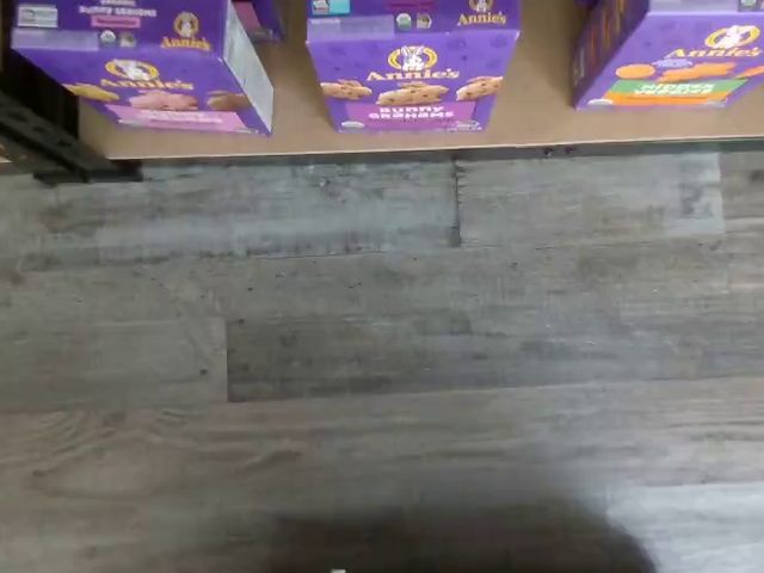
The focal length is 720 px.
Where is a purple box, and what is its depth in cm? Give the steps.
Position in the image: (401, 65)
Edges: (315, 66), (506, 66)
Span in pixels = 506 - 315 = 191 px
Physical span ~ 13.5 cm
Distance from the camera = focal length * physical span / span in pixels = 720 * 13.5 / 191 = 50.9 cm
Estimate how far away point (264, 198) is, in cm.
73.5
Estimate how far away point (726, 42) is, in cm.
50.9
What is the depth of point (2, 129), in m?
0.576
